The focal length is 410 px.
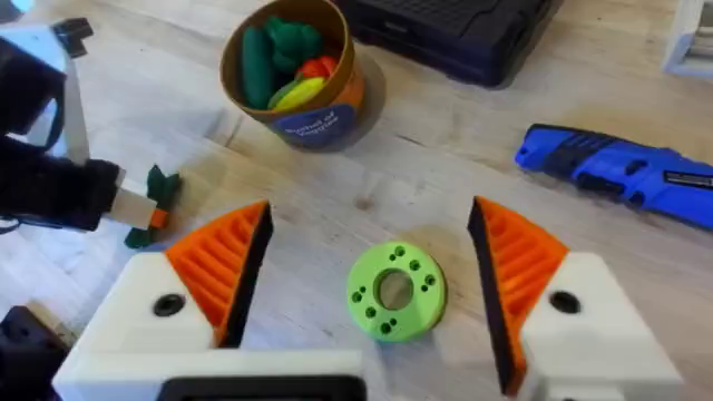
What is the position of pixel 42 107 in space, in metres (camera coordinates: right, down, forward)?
(-0.266, -0.073, 0.339)

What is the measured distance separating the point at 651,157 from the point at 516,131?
11.6 cm

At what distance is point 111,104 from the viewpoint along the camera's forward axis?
0.596 metres

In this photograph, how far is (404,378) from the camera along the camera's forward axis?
35.4 cm

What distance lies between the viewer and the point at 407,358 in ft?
1.178

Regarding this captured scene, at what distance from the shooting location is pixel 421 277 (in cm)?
36.1

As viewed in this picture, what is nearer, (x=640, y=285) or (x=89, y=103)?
(x=640, y=285)

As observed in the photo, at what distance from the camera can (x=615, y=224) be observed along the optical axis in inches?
13.68

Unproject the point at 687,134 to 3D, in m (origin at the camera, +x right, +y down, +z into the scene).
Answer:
(0.285, -0.053, 0.355)

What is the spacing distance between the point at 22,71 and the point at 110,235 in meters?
0.246

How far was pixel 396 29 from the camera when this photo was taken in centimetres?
42.9

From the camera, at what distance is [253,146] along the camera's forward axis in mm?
492

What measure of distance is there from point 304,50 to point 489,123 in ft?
0.667

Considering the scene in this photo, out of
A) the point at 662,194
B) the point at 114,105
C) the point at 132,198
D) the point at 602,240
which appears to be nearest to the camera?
the point at 662,194

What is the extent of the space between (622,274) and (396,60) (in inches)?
12.39

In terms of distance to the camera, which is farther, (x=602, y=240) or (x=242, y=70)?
(x=242, y=70)

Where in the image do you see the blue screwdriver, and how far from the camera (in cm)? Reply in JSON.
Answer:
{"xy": [618, 167], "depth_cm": 32.6}

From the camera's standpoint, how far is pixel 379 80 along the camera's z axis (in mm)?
472
